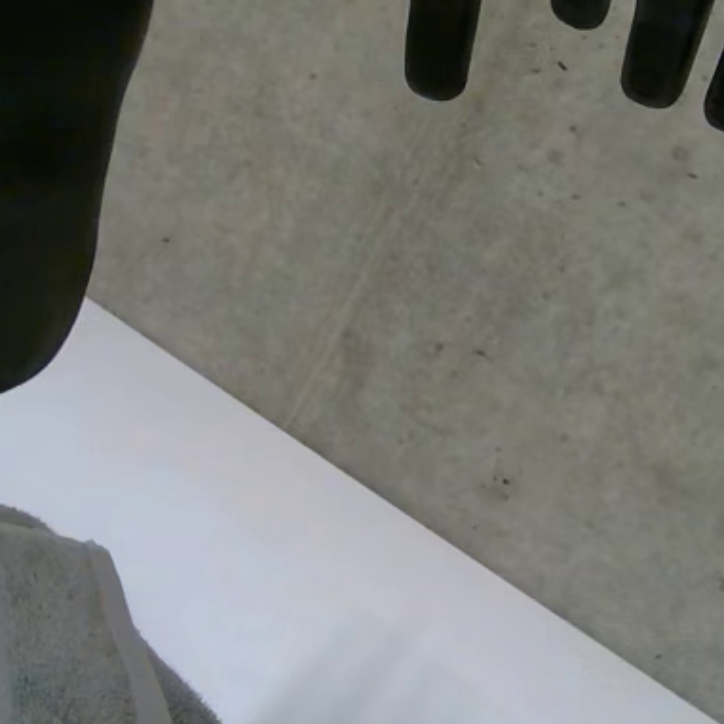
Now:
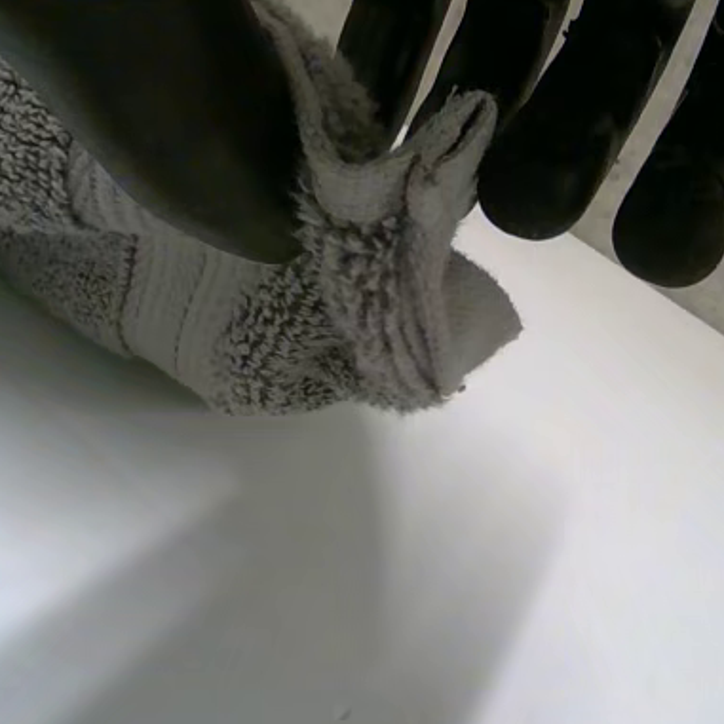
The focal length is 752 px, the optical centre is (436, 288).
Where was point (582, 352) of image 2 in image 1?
out of view
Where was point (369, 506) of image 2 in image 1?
out of view
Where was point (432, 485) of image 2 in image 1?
out of view
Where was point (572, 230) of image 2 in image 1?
[467, 550]
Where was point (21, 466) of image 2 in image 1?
out of view
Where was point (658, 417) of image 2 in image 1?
out of view
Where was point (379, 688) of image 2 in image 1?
out of view
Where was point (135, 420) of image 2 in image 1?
out of view
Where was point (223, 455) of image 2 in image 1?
out of view
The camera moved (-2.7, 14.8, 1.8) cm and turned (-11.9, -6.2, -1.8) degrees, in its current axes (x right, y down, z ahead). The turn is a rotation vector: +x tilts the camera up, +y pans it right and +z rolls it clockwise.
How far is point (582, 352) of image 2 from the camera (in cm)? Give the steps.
In image 1: out of view, so can't triangulate
Depth by eye ~ 44.7 cm
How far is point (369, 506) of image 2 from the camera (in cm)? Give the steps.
In image 1: out of view, so can't triangulate
Depth by eye ~ 24.2 cm
